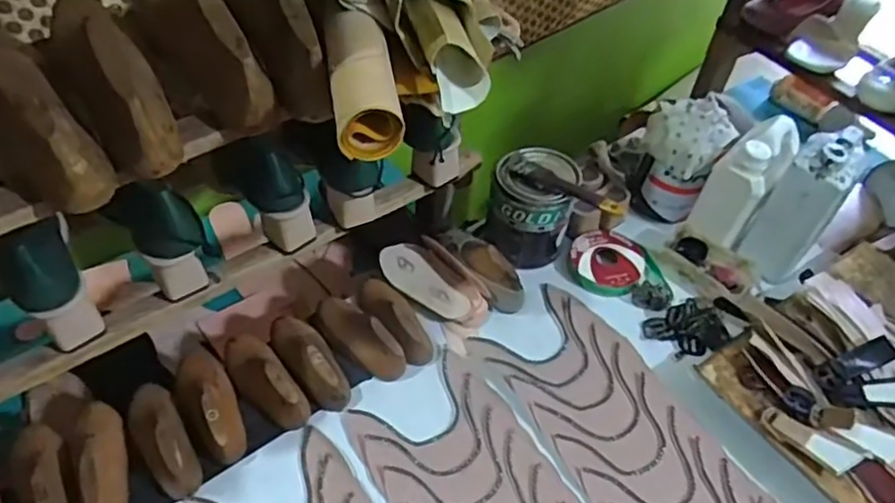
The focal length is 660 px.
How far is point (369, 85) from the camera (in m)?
0.509
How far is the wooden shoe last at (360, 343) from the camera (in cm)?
77.0
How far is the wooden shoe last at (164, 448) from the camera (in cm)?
67.6
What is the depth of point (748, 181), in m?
0.837
